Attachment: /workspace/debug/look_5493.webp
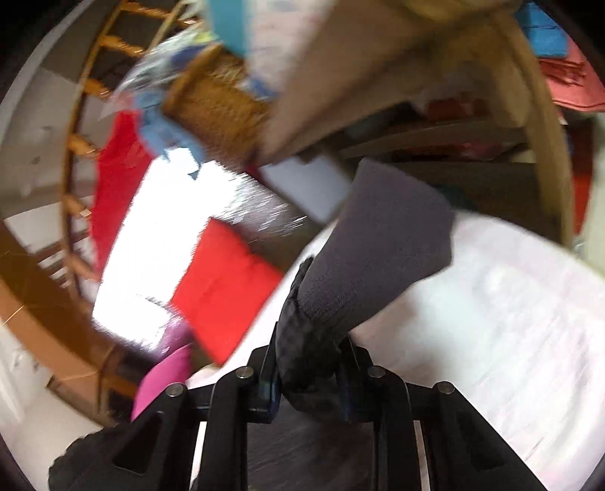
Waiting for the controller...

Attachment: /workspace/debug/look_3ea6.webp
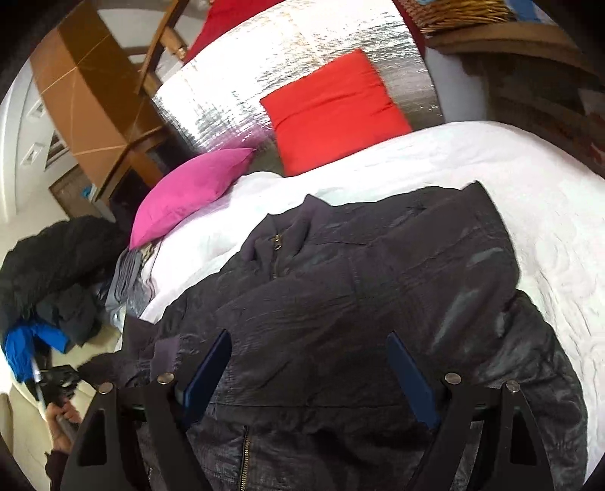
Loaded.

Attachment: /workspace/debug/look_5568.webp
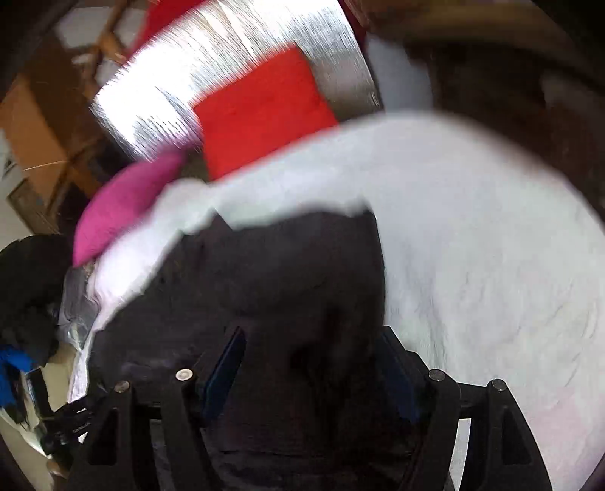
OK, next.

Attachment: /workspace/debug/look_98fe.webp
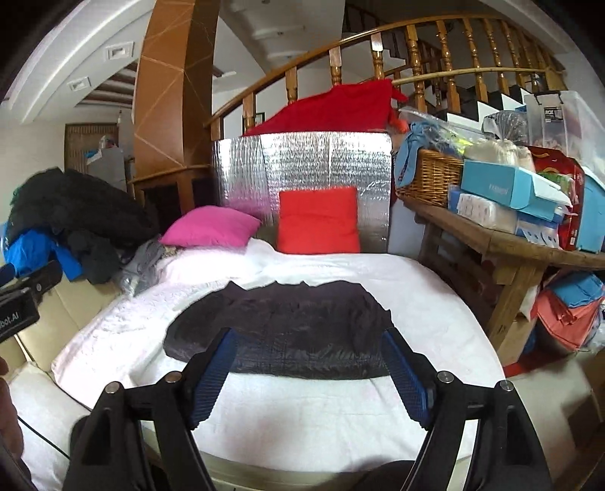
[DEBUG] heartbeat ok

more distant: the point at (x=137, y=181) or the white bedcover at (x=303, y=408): The point at (x=137, y=181).
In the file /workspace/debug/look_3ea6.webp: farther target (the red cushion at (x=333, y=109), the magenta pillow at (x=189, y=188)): The red cushion.
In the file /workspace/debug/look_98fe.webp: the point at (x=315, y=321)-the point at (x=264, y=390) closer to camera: The point at (x=264, y=390).
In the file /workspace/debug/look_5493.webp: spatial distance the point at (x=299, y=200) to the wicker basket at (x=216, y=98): 55.2 centimetres.
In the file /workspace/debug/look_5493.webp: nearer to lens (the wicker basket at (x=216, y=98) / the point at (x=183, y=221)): The wicker basket at (x=216, y=98).
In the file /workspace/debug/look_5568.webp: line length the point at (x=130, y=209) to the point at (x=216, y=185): 21.9 centimetres.
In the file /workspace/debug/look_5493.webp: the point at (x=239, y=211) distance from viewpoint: 79.2 centimetres.
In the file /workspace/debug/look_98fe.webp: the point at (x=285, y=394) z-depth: 38.2 centimetres.
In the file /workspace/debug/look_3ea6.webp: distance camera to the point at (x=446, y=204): 19.7 centimetres.
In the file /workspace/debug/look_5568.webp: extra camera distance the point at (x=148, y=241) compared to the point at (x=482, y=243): 27.5 centimetres.
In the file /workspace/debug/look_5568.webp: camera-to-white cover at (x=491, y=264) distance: 15.2 centimetres.
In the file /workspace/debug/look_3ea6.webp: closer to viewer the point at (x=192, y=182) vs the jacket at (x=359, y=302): The jacket at (x=359, y=302).
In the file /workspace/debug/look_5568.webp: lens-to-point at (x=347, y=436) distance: 10.4 centimetres.
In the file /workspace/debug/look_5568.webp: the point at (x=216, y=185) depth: 51.1 centimetres.
